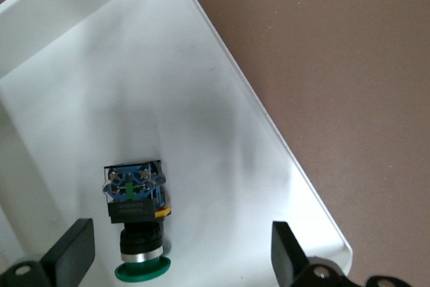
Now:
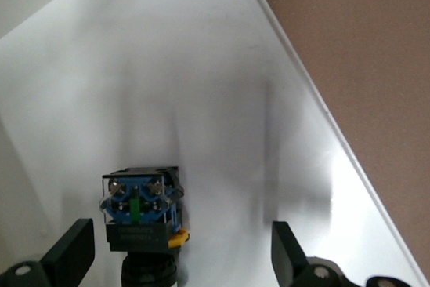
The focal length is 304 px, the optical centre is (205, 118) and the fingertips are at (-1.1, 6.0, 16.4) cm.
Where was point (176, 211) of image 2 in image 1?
[160, 193]
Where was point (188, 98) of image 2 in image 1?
[166, 108]
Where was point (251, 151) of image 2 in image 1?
[214, 147]
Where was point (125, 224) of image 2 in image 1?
[122, 202]
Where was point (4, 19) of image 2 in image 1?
[20, 53]
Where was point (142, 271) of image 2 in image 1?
[136, 236]
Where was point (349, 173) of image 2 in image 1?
[287, 161]
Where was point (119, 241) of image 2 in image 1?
[118, 214]
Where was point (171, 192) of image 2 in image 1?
[156, 178]
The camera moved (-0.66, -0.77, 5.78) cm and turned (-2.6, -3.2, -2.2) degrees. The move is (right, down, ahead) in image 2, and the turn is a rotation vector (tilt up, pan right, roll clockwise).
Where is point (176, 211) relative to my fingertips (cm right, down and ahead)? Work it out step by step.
Match in image 1: (160, 193)
Lens distortion: small
Without the rotation = (160, 193) rotated by (2.6, 3.2, 2.2) degrees = (175, 177)
Disparity in y = 177 - 211 = -34 px
Pixels from centre = 177 - 118 = 59 px
Depth = (focal length · move down - pixels from centre · move ahead) / disparity = (304 · (-0.77) - 59 · 5.78) / (-34) = (-234.08 - 341.02) / (-34) = -575.1 / (-34) = 16.9 cm
Right of the camera = (x - centre x) · depth / focal length = (176 - 205) · 16.9 / 304 = -1.6 cm
Down from the camera = (y - centre y) · depth / focal length = (211 - 118) · 16.9 / 304 = 5.2 cm
Offset = (right, down, depth) - fingertips = (-1.6, 5.2, 16.9) - (-1.1, 6.0, 16.4) = (-0.5, -0.8, 0.5) cm
Would closing now pinch that exact spot? maybe
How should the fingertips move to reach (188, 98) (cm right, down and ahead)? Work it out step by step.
Match in image 1: (166, 108)
Lens distortion: small
Without the rotation = (166, 108) rotated by (2.6, 3.2, 2.2) degrees = (184, 93)
Disparity in y = 93 - 98 = -5 px, too small to triangulate
Depth ≈ 17.1 cm
Right of the camera = (x - centre x) · depth / focal length = (188 - 205) · 17.1 / 304 = -1.0 cm
Down from the camera = (y - centre y) · depth / focal length = (98 - 118) · 17.1 / 304 = -1.1 cm
Offset = (right, down, depth) - fingertips = (-1.0, -1.1, 17.1) - (-1.1, 6.0, 16.4) = (0.1, -7.1, 0.7) cm
Would closing now pinch that exact spot? no
